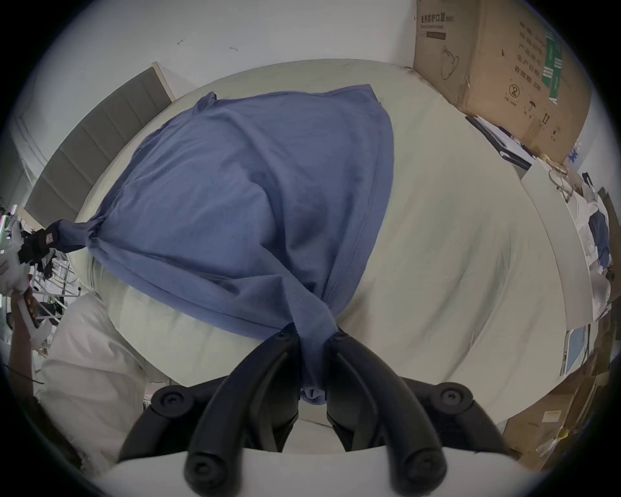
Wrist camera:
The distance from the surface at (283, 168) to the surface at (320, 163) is 4cm.
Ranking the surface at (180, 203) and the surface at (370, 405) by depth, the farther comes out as the surface at (180, 203).
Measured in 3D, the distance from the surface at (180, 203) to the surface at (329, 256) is 20cm.
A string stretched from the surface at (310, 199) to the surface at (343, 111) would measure 20cm.
